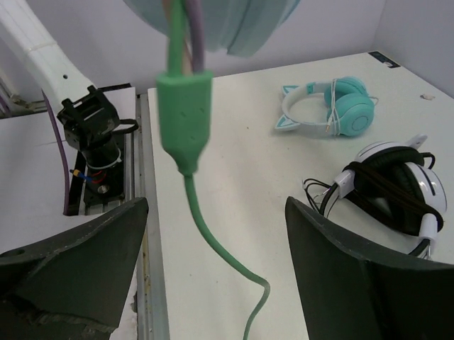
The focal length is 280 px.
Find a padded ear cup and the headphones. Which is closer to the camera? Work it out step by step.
Padded ear cup: pixel (401, 175), depth ≈ 37.1 cm
Headphones: pixel (349, 103), depth ≈ 52.4 cm
Comparison: 37.1 < 52.4
Closer: padded ear cup
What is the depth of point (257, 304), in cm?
34.8
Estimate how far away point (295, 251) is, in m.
0.130
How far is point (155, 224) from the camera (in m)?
0.450
